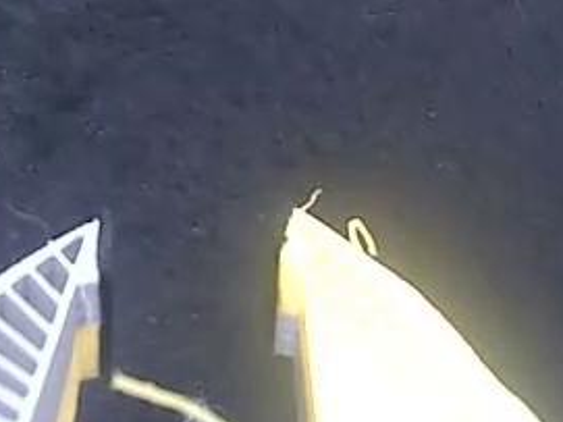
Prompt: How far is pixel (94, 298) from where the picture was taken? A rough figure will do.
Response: 14 cm.

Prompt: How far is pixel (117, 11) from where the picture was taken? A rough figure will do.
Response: 21 cm.

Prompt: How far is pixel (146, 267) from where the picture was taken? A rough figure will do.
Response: 20 cm.

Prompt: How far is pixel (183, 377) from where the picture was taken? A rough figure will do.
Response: 19 cm.

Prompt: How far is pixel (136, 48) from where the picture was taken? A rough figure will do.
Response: 21 cm.

